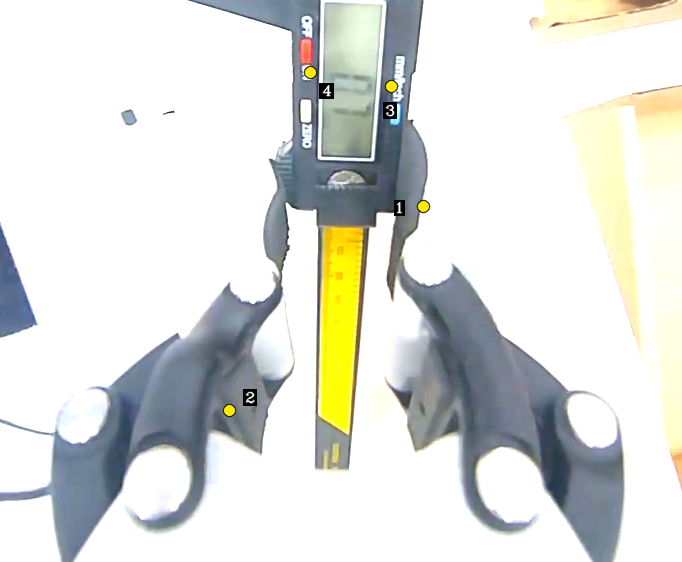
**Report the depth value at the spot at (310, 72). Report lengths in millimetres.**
Maybe 98 mm.

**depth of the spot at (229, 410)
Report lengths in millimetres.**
Close to 82 mm.

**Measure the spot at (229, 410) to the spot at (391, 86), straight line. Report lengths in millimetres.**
That's roughly 74 mm.

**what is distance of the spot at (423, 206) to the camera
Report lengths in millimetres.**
Somewhere near 94 mm.

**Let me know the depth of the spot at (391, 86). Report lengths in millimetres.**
101 mm from the camera.

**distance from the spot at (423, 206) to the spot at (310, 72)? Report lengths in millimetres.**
Roughly 40 mm in a straight line.

